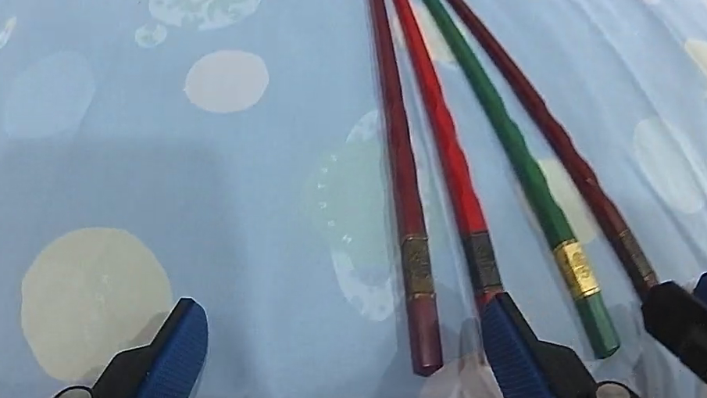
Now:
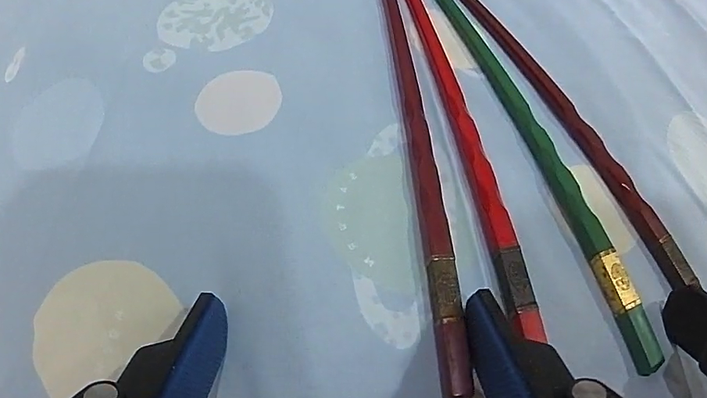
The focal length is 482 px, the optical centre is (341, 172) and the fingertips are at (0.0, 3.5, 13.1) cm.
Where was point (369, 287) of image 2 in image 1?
[347, 262]
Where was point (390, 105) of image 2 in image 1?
[371, 93]
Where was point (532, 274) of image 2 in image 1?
[499, 257]
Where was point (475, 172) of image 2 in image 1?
[449, 160]
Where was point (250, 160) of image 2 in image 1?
[236, 138]
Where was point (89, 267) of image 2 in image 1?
[78, 233]
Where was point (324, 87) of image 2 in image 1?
[309, 72]
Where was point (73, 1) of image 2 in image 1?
out of view
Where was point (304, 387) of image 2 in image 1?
[284, 357]
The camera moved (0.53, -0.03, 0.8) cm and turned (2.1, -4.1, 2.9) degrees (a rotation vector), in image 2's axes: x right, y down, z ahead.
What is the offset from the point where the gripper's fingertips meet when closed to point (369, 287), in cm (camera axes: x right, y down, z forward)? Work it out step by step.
Same point in image 1: (347, 262)
Lens distortion: small
With the camera's turn undone = (347, 262) rotated by (-2.1, 4.1, -2.9) degrees = (387, 279)
Parallax in x = 387 − 369 = 18 px
Pixels from centre = 387 − 341 = 46 px
Depth = (focal length × move right − pixels from centre × move ahead) ÷ parallax = (482 × 0.53 − 46 × 0.8) ÷ 18 = (255.46 − 36.8) ÷ 18 = 218.66 ÷ 18 = 12.1 cm
Right of the camera = (x − centre x) × depth ÷ focal length = (369 − 341) × 12.1 ÷ 482 = 0.7 cm
Down from the camera = (y − centre y) × depth ÷ focal length = (287 − 172) × 12.1 ÷ 482 = 2.9 cm
Offset = (right, down, depth) − fingertips = (0.7, 2.9, 12.1) − (0.0, 3.5, 13.1) = (0.7, -0.6, -1.0) cm
Between the fingers? yes
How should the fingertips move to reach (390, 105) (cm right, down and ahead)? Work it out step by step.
Same point in image 1: (371, 93)
Lens distortion: small
With the camera's turn undone = (371, 93) rotated by (-2.1, 4.1, -2.9) degrees = (402, 108)
Parallax in x = 402 − 390 = 12 px
Pixels from centre = 402 − 341 = 61 px
Depth = (focal length × move right − pixels from centre × move ahead) ÷ parallax = (482 × 0.53 − 61 × 0.8) ÷ 12 = (255.46 − 48.8) ÷ 12 = 206.66 ÷ 12 = 17.2 cm
Right of the camera = (x − centre x) × depth ÷ focal length = (390 − 341) × 17.2 ÷ 482 = 1.7 cm
Down from the camera = (y − centre y) × depth ÷ focal length = (105 − 172) × 17.2 ÷ 482 = -2.4 cm
Offset = (right, down, depth) − fingertips = (1.7, -2.4, 17.2) − (0.0, 3.5, 13.1) = (1.7, -5.9, 4.1) cm
Between the fingers? no
